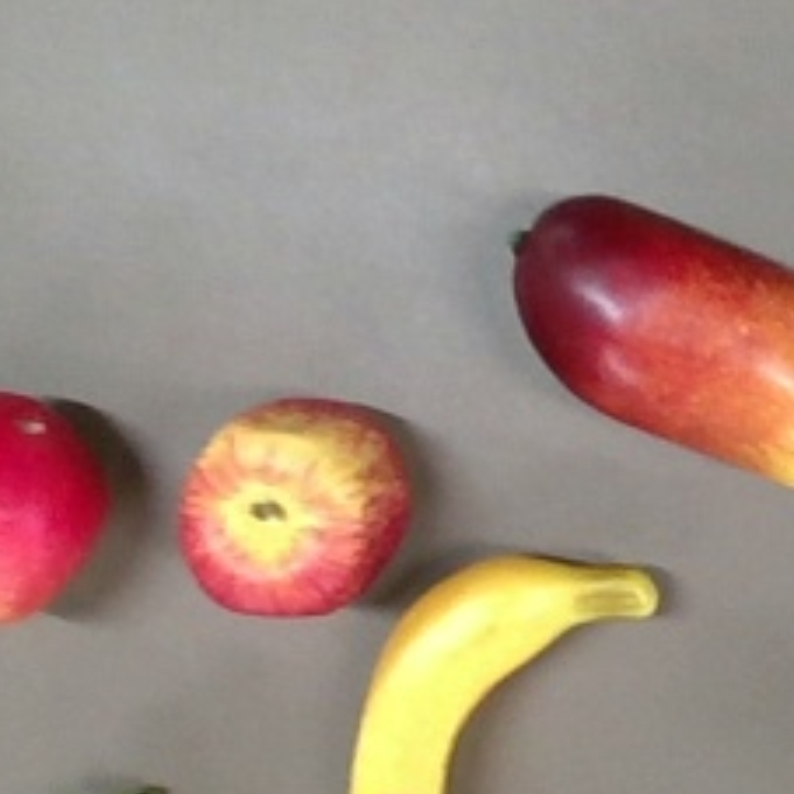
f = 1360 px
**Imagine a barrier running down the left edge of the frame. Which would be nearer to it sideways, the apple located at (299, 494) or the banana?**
the apple

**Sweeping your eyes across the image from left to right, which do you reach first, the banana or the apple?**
the apple

